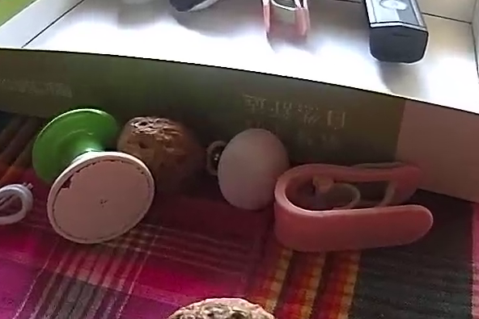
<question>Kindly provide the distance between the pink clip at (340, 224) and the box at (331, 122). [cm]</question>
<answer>4 cm</answer>
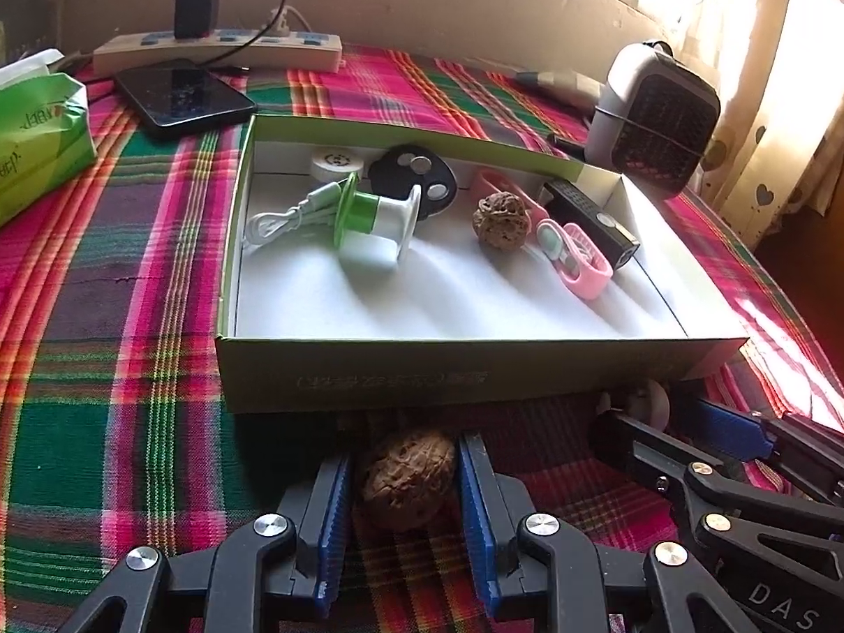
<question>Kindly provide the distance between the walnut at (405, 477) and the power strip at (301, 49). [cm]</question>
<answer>39 cm</answer>
